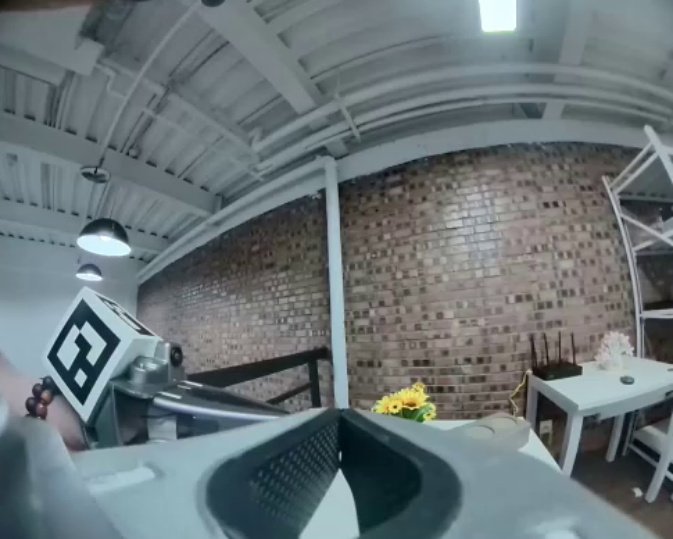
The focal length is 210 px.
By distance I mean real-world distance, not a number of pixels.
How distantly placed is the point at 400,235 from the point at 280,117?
1460 mm

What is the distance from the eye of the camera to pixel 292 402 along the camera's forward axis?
5.057 feet

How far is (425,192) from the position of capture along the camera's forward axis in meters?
1.478

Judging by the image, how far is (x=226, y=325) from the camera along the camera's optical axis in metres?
2.056

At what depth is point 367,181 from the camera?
1710mm

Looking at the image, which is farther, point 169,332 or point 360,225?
point 169,332

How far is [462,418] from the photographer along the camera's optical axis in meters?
1.009

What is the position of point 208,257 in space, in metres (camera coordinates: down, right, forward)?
(-0.186, -1.599, 2.441)

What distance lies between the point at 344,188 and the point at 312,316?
110.8 centimetres

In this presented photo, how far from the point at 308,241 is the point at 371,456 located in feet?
5.868

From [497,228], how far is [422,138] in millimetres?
956

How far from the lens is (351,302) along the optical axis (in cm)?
152.3

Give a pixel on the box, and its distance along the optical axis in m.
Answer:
(507, 425), 0.375 m

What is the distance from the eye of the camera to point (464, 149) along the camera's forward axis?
4.633ft

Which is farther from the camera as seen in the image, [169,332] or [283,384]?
[169,332]

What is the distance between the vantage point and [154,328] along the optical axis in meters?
2.946

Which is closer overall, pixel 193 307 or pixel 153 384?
pixel 153 384

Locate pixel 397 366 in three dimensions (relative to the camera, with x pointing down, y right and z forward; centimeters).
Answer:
(64.1, 41.4, 127.7)
